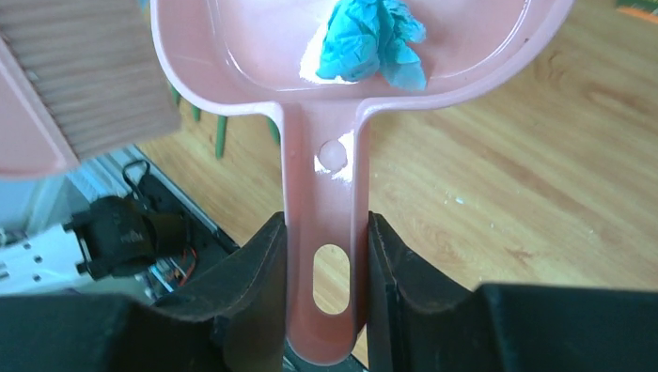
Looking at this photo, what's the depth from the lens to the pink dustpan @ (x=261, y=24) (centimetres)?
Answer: Somewhere near 14.4 centimetres.
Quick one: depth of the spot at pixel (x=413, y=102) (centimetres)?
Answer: About 10.9 centimetres.
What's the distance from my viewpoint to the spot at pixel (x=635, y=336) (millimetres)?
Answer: 33 millimetres from the camera.
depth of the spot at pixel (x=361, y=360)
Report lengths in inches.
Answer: Looks like 18.0 inches.
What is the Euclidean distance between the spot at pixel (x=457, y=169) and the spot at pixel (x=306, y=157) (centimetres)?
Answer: It's about 31.6 centimetres.
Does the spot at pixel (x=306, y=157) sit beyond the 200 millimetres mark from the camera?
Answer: No.
